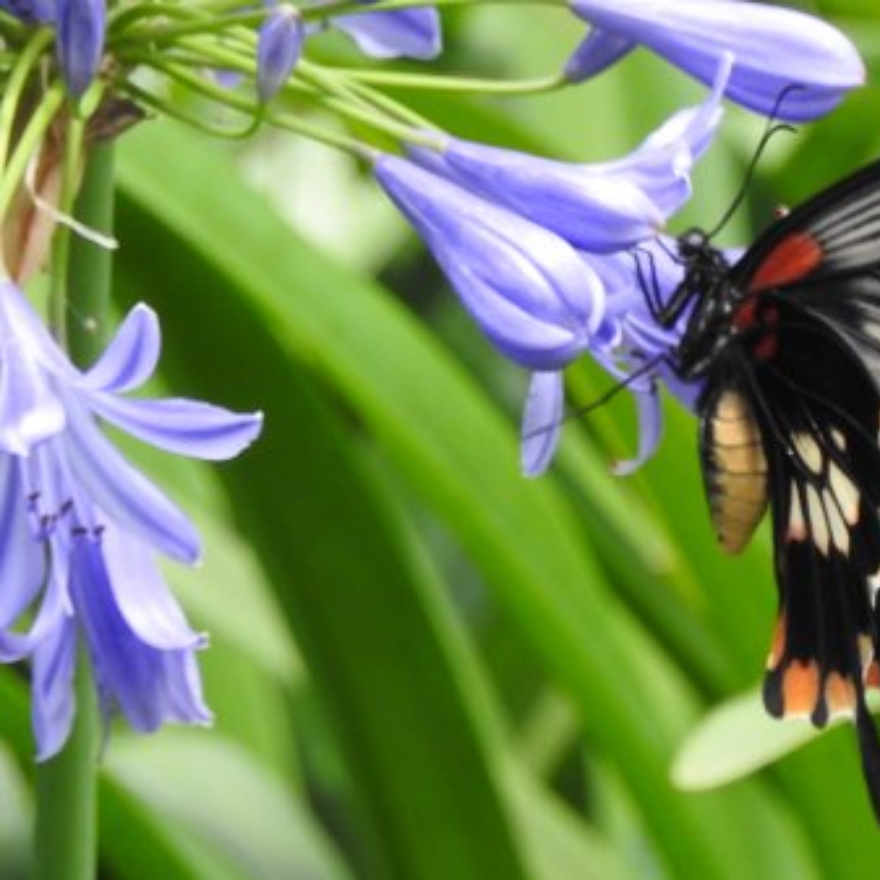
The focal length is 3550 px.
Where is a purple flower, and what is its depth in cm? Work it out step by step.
Position in the image: (591, 186)
Edges: (419, 163), (695, 163)
Apparent size = 695 - 419 = 276 px
Real size ~ 3.1 cm
Depth = focal length * real size / apparent size = 3550 * 3.1 / 276 = 39.9 cm
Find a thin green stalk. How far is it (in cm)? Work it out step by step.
Position in the image: (450, 82)
Edges: (325, 69), (560, 87)
Apparent size = sqrt((560 - 325)**2 + (87 - 69)**2) = 236 px
Real size ~ 2.7 cm
Depth = focal length * real size / apparent size = 3550 * 2.7 / 236 = 40.6 cm
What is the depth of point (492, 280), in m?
0.391
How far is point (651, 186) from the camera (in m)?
0.400
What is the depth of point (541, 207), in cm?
39.5
